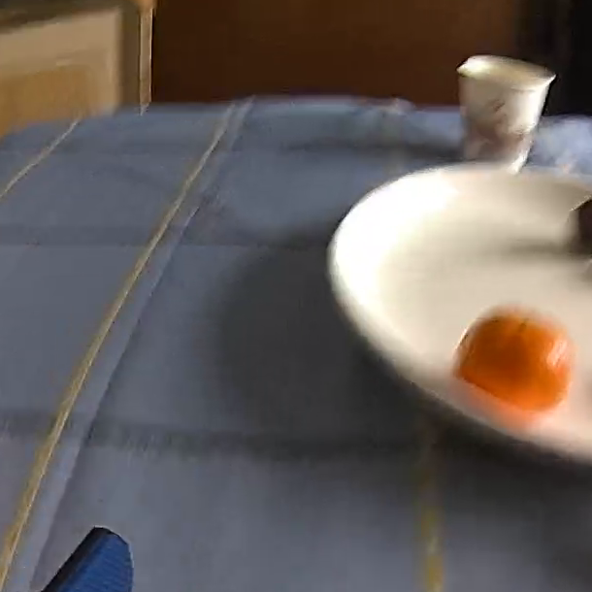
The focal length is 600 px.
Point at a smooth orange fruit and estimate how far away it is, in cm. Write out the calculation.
Position in the image: (514, 357)
Endpoints: (467, 333), (568, 384)
Span in pixels = sqrt((568 - 467)^2 + (384 - 333)^2) = 113 px
True span: about 4.4 cm
Distance = focal length * true span / span in pixels = 600 * 4.4 / 113 = 23.4 cm
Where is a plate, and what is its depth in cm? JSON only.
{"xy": [439, 247], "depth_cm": 34.5}
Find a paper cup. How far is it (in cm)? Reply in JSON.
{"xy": [504, 94], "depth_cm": 42.0}
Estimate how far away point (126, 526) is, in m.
0.203
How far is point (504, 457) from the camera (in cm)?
24.1
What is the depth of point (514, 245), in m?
0.364
